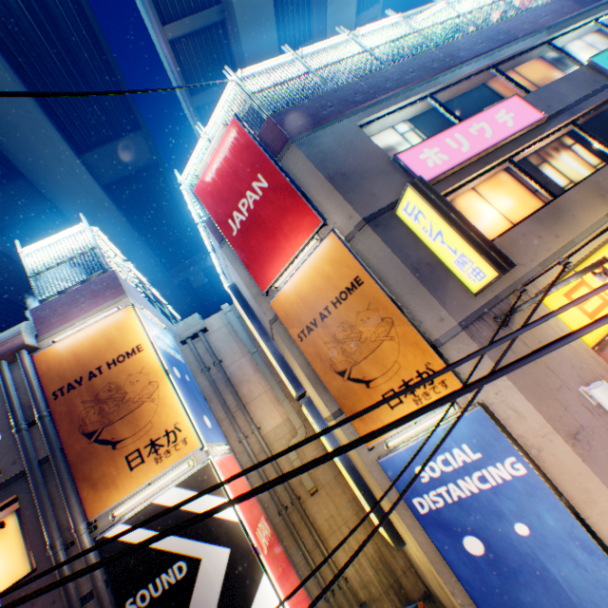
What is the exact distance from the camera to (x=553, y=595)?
17.0 feet

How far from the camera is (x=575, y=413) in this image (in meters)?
5.32

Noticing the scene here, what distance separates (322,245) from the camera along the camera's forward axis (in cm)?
723

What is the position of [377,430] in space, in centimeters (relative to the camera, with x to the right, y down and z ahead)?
(37, 63, 152)

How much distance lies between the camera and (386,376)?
259 inches

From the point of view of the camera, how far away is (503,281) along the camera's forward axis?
634 cm

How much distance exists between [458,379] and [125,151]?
22.5 metres

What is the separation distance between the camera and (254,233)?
8398 millimetres

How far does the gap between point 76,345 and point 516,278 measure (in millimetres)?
10662

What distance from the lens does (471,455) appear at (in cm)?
574

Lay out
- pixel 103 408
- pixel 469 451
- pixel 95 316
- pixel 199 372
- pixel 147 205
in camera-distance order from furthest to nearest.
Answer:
1. pixel 147 205
2. pixel 199 372
3. pixel 95 316
4. pixel 103 408
5. pixel 469 451

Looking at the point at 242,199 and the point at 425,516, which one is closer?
the point at 425,516

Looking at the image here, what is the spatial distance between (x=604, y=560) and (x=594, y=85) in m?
12.2

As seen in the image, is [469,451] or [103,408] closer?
[469,451]

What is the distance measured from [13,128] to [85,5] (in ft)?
21.0

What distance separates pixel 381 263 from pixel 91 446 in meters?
7.85

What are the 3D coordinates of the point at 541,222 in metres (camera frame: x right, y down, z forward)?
(5.48, -1.87, 7.00)

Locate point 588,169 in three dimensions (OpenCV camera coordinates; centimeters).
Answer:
(807, -381, 862)

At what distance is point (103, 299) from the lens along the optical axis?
874cm

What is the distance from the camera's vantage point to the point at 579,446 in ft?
16.8

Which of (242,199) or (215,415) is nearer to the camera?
(242,199)

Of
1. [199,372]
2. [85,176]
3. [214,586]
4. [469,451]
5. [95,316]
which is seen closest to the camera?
[469,451]

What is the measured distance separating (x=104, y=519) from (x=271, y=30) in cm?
2155
